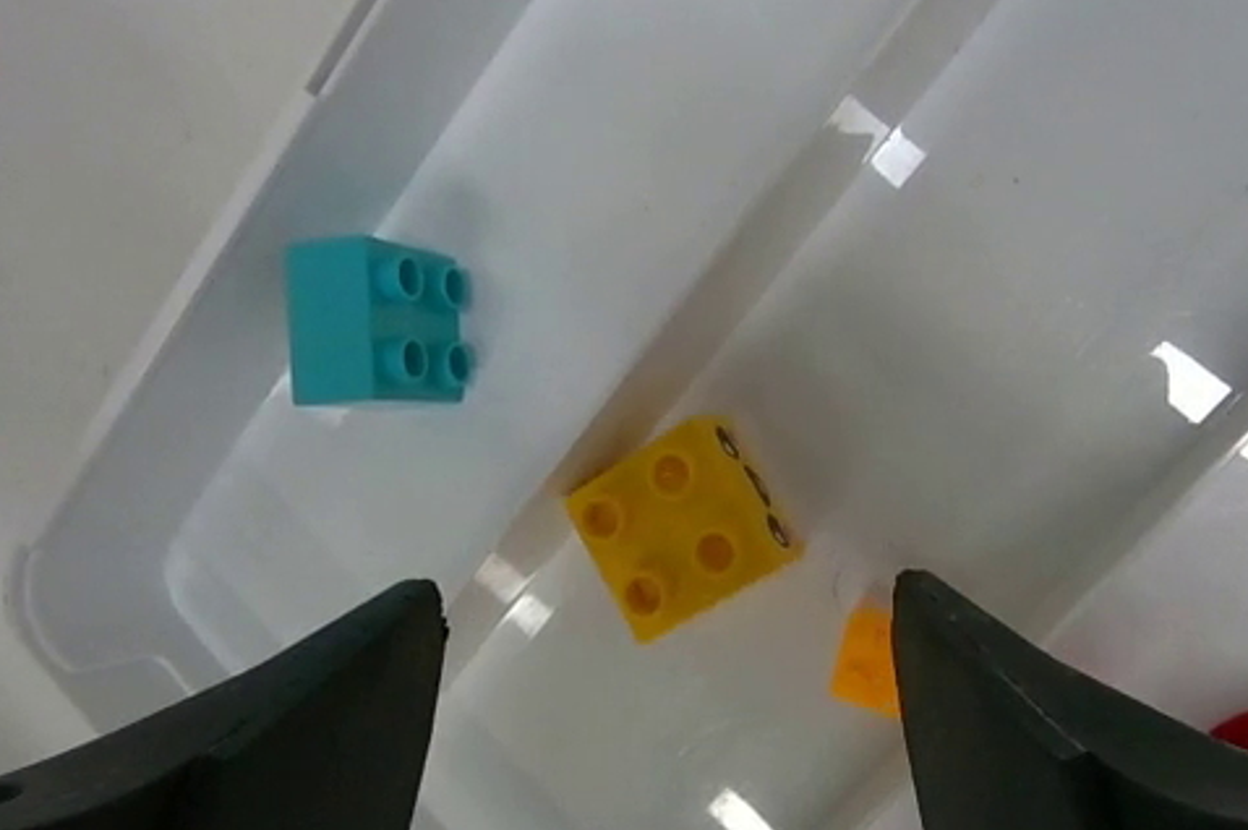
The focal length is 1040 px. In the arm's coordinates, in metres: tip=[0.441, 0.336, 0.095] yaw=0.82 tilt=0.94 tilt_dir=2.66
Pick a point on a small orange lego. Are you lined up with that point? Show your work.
Small orange lego: at (682, 528)
Going straight down, the gripper lands at: (742, 577)
Error right in the picture ≈ -0.011 m
Error up in the picture ≈ 0.009 m
Picture right, in the arm's axes = (cos(yaw), sin(yaw)) = (cos(0.82), sin(0.82)) = (0.682, 0.731)
Picture up, in the arm's axes = (-sin(yaw), cos(yaw)) = (-0.731, 0.682)
Move = error right · picture right + error up · picture up = -0.011 · (0.682, 0.731) + 0.009 · (-0.731, 0.682) = (-0.014, -0.002) m
Target = tip + move = (0.441, 0.336) + (-0.014, -0.002) = (0.427, 0.334) m
Length of the move = √((-0.014)² + (-0.002)²) = 0.014 m
Lined up (within 0.02 m)? 0.014 < 0.02, so yes
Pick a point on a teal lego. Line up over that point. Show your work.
Teal lego: at (374, 306)
Going straight down, the gripper lands at: (742, 577)
Error right in the picture ≈ -0.068 m
Error up in the picture ≈ 0.050 m
Picture right, in the arm's axes = (cos(yaw), sin(yaw)) = (cos(0.82), sin(0.82)) = (0.682, 0.731)
Picture up, in the arm's axes = (-sin(yaw), cos(yaw)) = (-0.731, 0.682)
Move = error right · picture right + error up · picture up = -0.068 · (0.682, 0.731) + 0.050 · (-0.731, 0.682) = (-0.083, -0.016) m
Target = tip + move = (0.441, 0.336) + (-0.083, -0.016) = (0.358, 0.320) m
Length of the move = √((-0.083)² + (-0.016)²) = 0.085 m
Lined up to begin with (within 0.02 m)? 0.085 ≥ 0.02, so no
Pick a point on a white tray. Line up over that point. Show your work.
White tray: at (996, 163)
Going straight down, the gripper lands at: (742, 577)
Error right in the picture ≈ 0.043 m
Error up in the picture ≈ 0.073 m
Picture right, in the arm's axes = (cos(yaw), sin(yaw)) = (cos(0.82), sin(0.82)) = (0.682, 0.731)
Picture up, in the arm's axes = (-sin(yaw), cos(yaw)) = (-0.731, 0.682)
Move = error right · picture right + error up · picture up = 0.043 · (0.682, 0.731) + 0.073 · (-0.731, 0.682) = (-0.024, 0.081) m
Target = tip + move = (0.441, 0.336) + (-0.024, 0.081) = (0.417, 0.417) m
Length of the move = √((-0.024)² + 0.081²) = 0.084 m
Lined up to begin with (within 0.02 m)? 0.084 ≥ 0.02, so no
